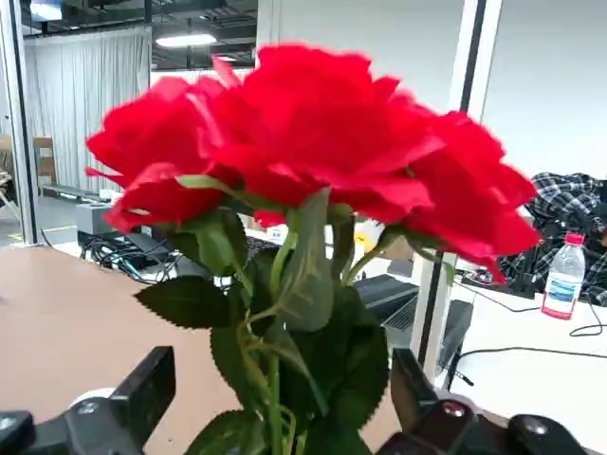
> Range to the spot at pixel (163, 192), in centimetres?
11.0 centimetres
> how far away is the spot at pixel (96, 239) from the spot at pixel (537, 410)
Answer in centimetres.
114.7 centimetres
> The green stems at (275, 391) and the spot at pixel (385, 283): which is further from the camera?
the spot at pixel (385, 283)
